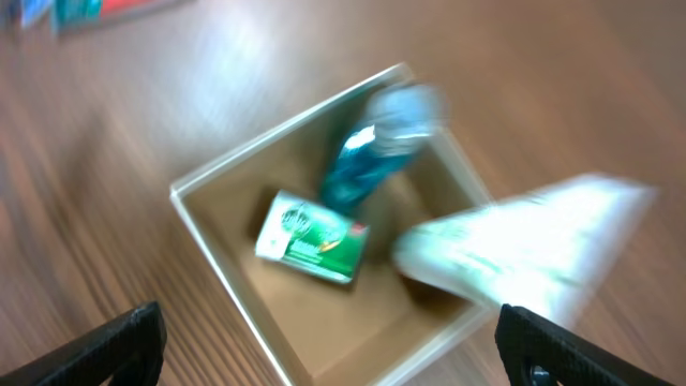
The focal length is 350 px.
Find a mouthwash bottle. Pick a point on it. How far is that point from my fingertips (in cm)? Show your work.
Where the fingertips would meet: pixel (339, 319), depth ≈ 9.5 cm
Mouthwash bottle: pixel (384, 140), depth ≈ 19.9 cm
Forward = object depth - fingertip depth = 19.9 - 9.5 = 10.4 cm
Right of the fingertips ≈ 2.6 cm
Down from the fingertips ≈ -6.4 cm
Straight-line distance = √(forward² + right² + down²) = √(10.4² + 2.6² + (-6.4)²) = 12.5 cm
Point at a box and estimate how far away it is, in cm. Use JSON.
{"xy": [360, 333], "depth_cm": 33.1}
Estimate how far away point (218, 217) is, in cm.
33.4
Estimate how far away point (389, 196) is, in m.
0.362
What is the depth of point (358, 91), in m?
0.279
